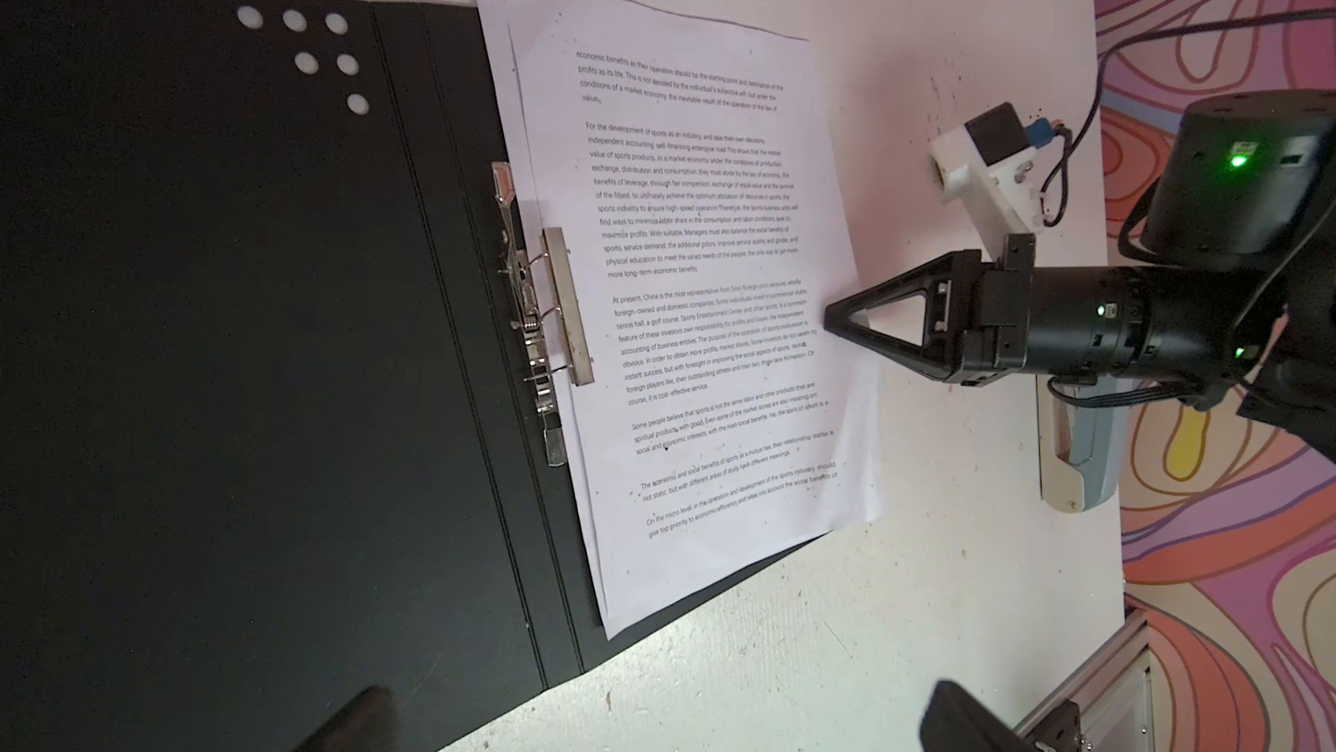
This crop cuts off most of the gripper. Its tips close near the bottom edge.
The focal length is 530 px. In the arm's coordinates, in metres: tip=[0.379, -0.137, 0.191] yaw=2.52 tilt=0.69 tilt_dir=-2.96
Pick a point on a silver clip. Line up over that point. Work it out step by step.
Silver clip: at (546, 315)
Going straight down, the gripper lands at: (457, 540)
Offset right in the picture ~ 0.040 m
Offset up in the picture ~ 0.102 m
Picture right, in the arm's axes = (cos(yaw), sin(yaw)) = (cos(2.52), sin(2.52)) = (-0.813, 0.582)
Picture up, in the arm's axes = (-sin(yaw), cos(yaw)) = (-0.582, -0.813)
Move = offset right * picture right + offset up * picture up = 0.040 * (-0.813, 0.582) + 0.102 * (-0.582, -0.813) = (-0.092, -0.060) m
Goal = tip + move = (0.379, -0.137) + (-0.092, -0.060) = (0.287, -0.197) m
Length of the move = sqrt((-0.092)**2 + (-0.060)**2) = 0.110 m
Lined up already (within 0.02 m)? 0.110 >= 0.02, so no
